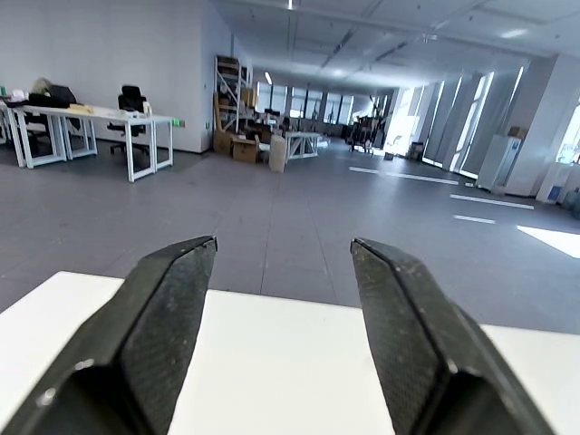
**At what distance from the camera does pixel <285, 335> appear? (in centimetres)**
Around 41.3 centimetres.

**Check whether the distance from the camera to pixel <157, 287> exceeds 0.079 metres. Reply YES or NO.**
NO.

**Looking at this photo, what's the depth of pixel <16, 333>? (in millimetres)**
Around 350 millimetres.

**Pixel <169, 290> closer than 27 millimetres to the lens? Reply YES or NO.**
NO.

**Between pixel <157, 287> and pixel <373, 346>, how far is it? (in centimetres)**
Around 6.1 centimetres.

